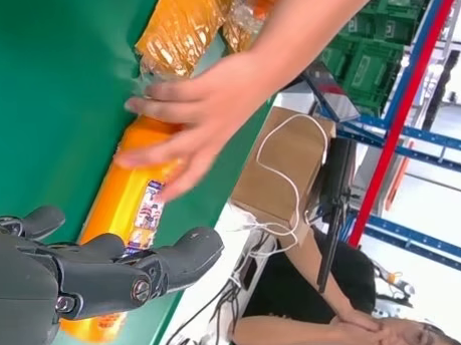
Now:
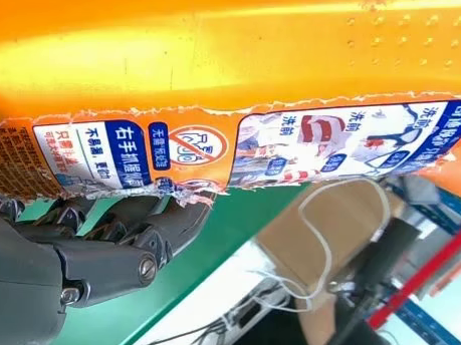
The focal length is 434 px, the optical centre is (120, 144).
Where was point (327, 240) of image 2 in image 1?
[289, 175]
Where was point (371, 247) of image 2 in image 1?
[323, 168]
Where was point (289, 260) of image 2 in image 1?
[265, 205]
